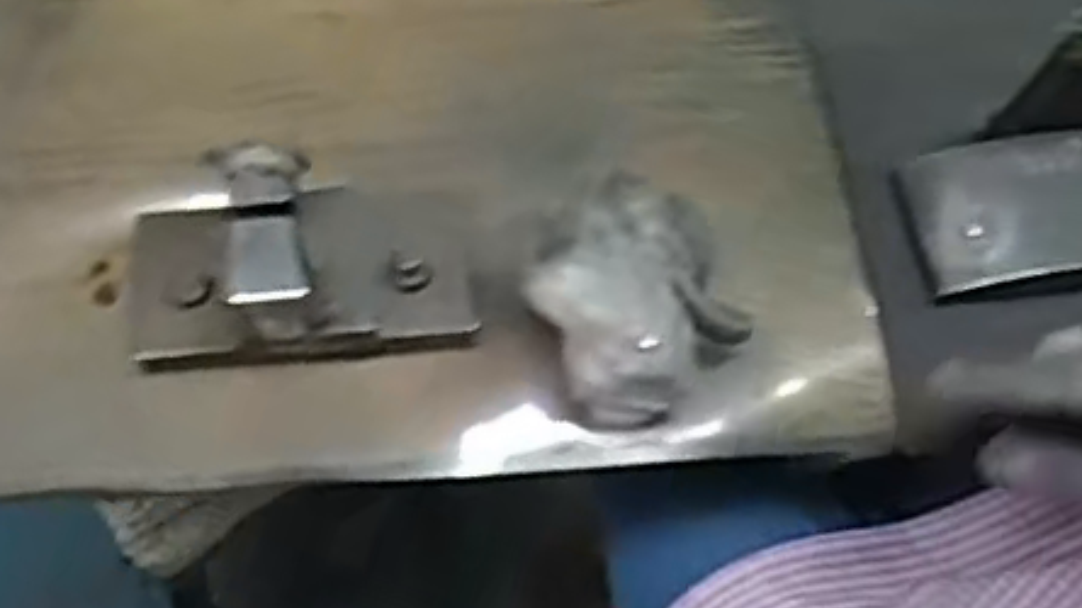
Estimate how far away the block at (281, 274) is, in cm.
51.2
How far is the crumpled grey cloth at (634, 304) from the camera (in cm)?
51.9
